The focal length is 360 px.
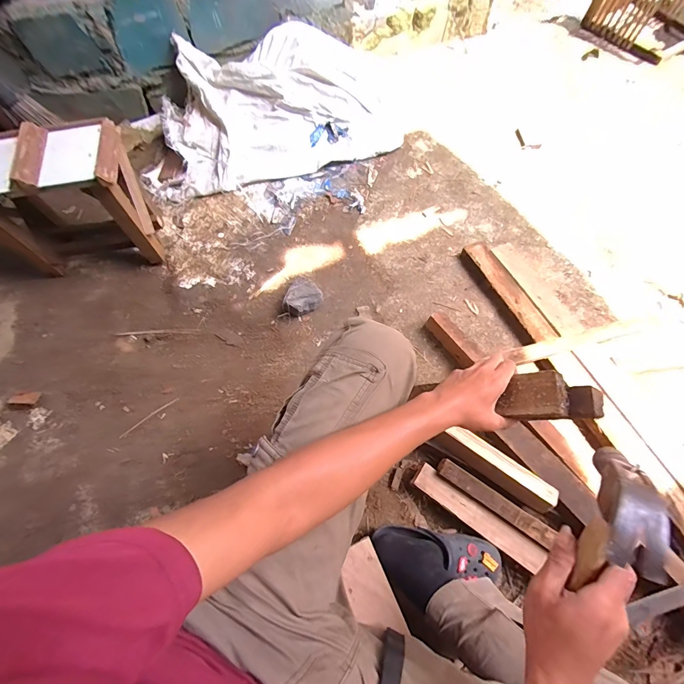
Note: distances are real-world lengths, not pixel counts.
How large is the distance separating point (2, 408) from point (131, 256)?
501mm

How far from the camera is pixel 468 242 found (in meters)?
1.047

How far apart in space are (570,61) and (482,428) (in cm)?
167.0

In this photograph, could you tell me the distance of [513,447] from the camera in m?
0.774

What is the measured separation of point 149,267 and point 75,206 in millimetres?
302

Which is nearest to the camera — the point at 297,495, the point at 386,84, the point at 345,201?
the point at 297,495

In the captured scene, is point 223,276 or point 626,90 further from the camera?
point 626,90

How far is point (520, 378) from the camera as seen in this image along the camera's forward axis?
478mm

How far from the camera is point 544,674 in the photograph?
31.9 cm

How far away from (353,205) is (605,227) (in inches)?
29.96

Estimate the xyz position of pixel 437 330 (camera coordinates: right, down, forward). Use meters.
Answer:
(0.238, -0.029, 0.890)

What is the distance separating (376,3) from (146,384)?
1529 millimetres

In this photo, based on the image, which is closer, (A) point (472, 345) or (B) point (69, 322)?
(A) point (472, 345)

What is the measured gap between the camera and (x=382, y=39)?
4.534 feet

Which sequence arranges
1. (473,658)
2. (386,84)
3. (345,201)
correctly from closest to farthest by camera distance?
(473,658)
(345,201)
(386,84)

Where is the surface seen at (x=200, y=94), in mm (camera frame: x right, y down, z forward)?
(-466, -813, 1169)

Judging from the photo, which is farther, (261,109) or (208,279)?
(261,109)

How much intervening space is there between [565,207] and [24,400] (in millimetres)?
1586

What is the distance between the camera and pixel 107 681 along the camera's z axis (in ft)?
0.636

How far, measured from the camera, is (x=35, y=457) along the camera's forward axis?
84.0cm

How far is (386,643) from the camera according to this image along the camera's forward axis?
437mm

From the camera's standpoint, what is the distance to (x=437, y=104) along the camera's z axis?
1286 millimetres

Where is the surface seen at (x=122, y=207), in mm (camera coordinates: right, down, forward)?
(-540, -331, 874)
